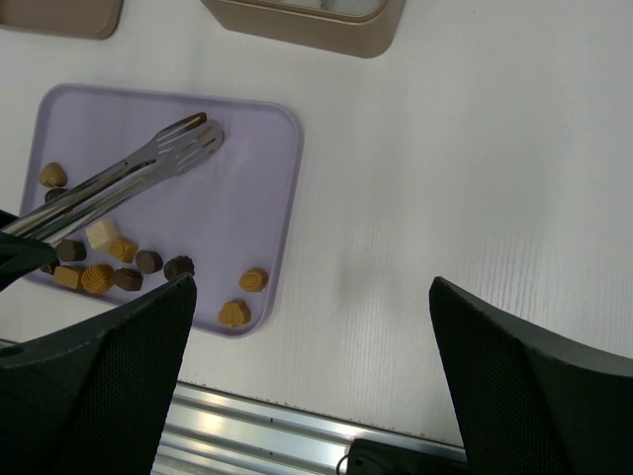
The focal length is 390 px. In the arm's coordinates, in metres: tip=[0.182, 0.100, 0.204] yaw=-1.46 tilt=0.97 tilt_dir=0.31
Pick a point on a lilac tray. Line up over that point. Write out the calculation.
Lilac tray: at (221, 215)
Spot straight below the gripper: (374, 272)
Error right in the image: about -0.146 m
Error up in the image: about 0.052 m
Image right, in the arm's axes = (cos(yaw), sin(yaw)) = (cos(-1.46), sin(-1.46)) = (0.111, -0.994)
Image up, in the arm's axes = (-sin(yaw), cos(yaw)) = (0.994, 0.111)
Move = error right * image right + error up * image up = -0.146 * (0.111, -0.994) + 0.052 * (0.994, 0.111) = (0.035, 0.151) m
Goal = tip + move = (0.182, 0.100) + (0.035, 0.151) = (0.217, 0.251) m
Distance to move = sqrt(0.035^2 + 0.151^2) = 0.155 m
Lined up already (within 0.02 m)? 0.155 >= 0.02, so no
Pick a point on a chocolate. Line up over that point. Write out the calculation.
Chocolate: at (148, 259)
Spot straight below the gripper: (374, 272)
Error right in the image: about -0.213 m
Error up in the image: about 0.009 m
Image right, in the arm's axes = (cos(yaw), sin(yaw)) = (cos(-1.46), sin(-1.46)) = (0.111, -0.994)
Image up, in the arm's axes = (-sin(yaw), cos(yaw)) = (0.994, 0.111)
Move = error right * image right + error up * image up = -0.213 * (0.111, -0.994) + 0.009 * (0.994, 0.111) = (-0.015, 0.213) m
Goal = tip + move = (0.182, 0.100) + (-0.015, 0.213) = (0.167, 0.313) m
Distance to move = sqrt((-0.015)^2 + 0.213^2) = 0.214 m
Lined up already (within 0.02 m)? 0.214 >= 0.02, so no
